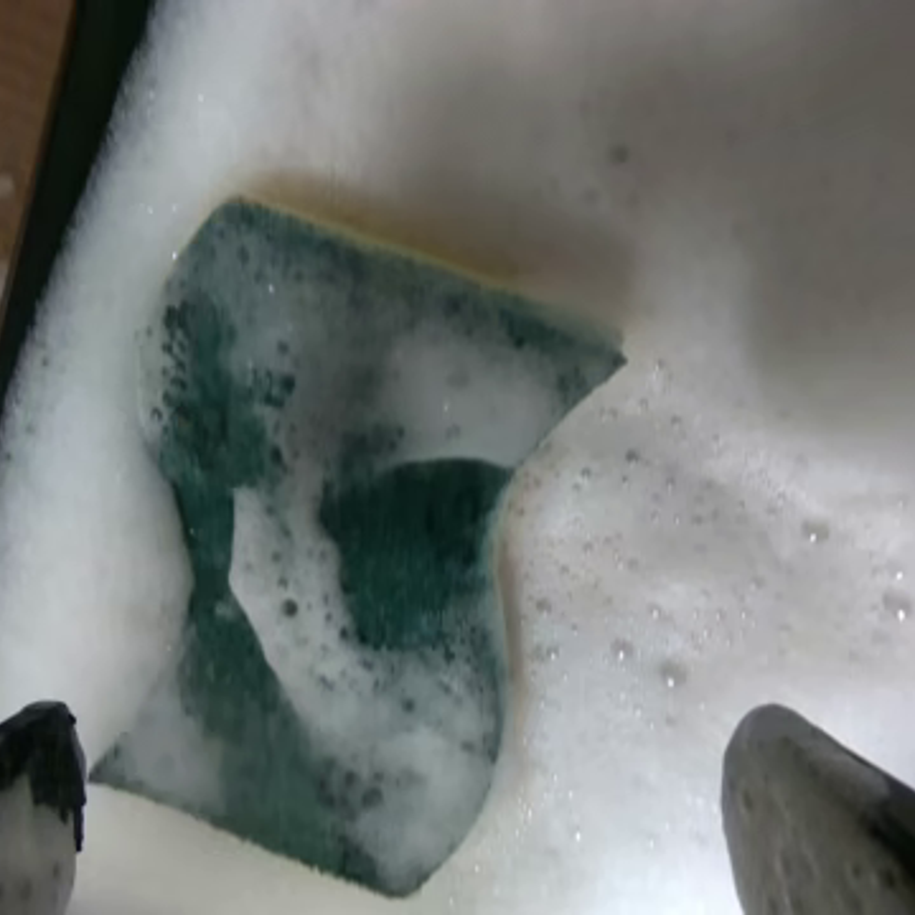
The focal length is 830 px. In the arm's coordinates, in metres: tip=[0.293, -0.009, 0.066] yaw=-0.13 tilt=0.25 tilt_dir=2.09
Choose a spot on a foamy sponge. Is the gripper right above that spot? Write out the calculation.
Foamy sponge: pixel (369, 379)
Spot straight below the gripper: (445, 582)
Error right in the picture ≈ -0.013 m
Error up in the picture ≈ 0.036 m
Picture right, in the arm's axes = (cos(yaw), sin(yaw)) = (cos(-0.13), sin(-0.13)) = (0.992, -0.130)
Picture up, in the arm's axes = (-sin(yaw), cos(yaw)) = (0.130, 0.992)
Move = error right × picture right + error up × picture up = -0.013 × (0.992, -0.130) + 0.036 × (0.130, 0.992) = (-0.008, 0.037) m
New position = tip + move = (0.293, -0.009) + (-0.008, 0.037) = (0.285, 0.028) m
Distance to move = √((-0.008)² + 0.037²) = 0.038 m
Lined up (within 0.02 m)? 0.038 ≥ 0.02, so no
